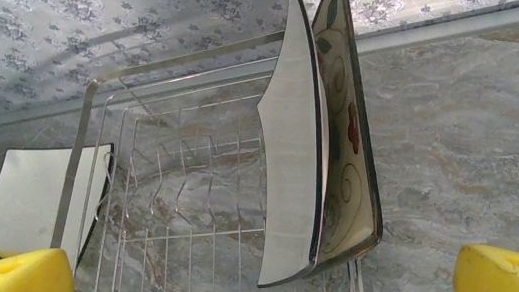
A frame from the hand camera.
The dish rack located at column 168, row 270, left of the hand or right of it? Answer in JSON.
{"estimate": "left"}

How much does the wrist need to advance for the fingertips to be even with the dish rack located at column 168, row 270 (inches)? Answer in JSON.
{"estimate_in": 10.9}

